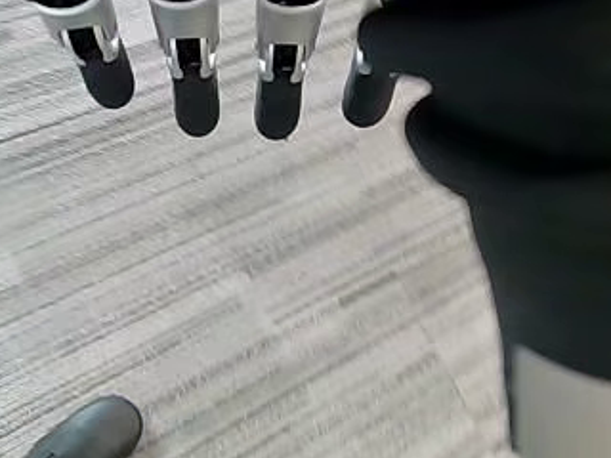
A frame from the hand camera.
Looking through the camera, point (569, 201) is about 6.5 centimeters away.
Looking through the camera, point (88, 275) is about 57.3 centimeters away.
Measured from the camera, the closer of point (499, 75) and point (480, 321) is point (499, 75).
The segment joining point (67, 407) and point (77, 245) has a length of 15.2 centimeters.
The camera is separated from point (77, 245) by 57.4 centimeters.
The depth of point (67, 407) is 54.8 centimeters.
